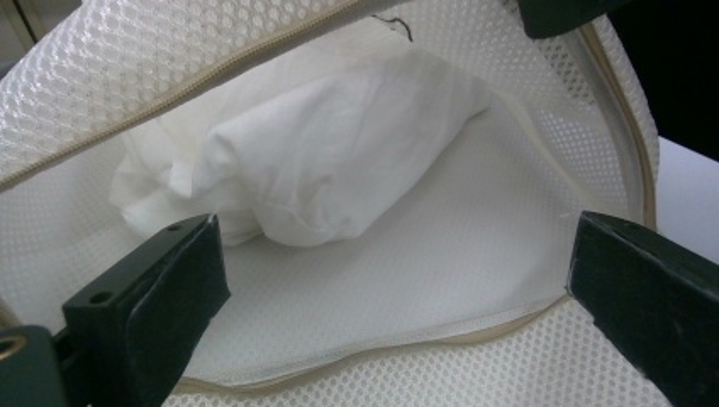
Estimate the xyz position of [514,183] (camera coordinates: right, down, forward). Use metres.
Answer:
(0.108, -0.014, 0.256)

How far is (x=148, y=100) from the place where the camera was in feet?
0.315

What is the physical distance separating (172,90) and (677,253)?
0.116m

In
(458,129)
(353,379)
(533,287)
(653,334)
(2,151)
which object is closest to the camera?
(653,334)

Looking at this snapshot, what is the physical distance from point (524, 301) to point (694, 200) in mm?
200

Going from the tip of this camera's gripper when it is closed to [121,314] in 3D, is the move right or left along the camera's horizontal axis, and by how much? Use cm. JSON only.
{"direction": "left", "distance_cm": 4.9}

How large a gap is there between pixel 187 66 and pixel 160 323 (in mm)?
65

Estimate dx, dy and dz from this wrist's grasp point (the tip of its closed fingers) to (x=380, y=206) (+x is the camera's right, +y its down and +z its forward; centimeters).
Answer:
(0.3, -0.6, 11.1)

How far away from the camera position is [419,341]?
0.562 ft

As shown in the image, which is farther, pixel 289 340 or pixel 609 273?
pixel 289 340

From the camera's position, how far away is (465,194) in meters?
0.242

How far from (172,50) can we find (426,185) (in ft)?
0.586

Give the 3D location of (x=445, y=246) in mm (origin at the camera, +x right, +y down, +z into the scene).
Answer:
(49, 25, 211)

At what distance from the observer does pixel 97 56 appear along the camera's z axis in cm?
9.2

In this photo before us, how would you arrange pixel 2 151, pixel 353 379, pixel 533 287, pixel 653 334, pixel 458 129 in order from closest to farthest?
1. pixel 653 334
2. pixel 2 151
3. pixel 353 379
4. pixel 533 287
5. pixel 458 129

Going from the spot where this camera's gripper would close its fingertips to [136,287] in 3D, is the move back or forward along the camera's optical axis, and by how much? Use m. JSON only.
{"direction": "back", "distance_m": 0.049}

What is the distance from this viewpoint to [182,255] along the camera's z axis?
7.7cm

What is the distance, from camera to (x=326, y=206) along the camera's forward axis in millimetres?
199

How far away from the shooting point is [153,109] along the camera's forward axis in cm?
9.6

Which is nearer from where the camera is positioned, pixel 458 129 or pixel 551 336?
pixel 551 336

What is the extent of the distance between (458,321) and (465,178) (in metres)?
0.107

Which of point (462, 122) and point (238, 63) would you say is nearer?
point (238, 63)

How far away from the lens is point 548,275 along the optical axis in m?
0.207

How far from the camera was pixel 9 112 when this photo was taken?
0.300 feet

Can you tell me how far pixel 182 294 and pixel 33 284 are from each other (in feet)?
0.504

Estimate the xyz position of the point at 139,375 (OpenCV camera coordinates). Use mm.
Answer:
(-38, 30, 63)

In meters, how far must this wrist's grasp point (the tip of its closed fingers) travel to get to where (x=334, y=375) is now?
0.083
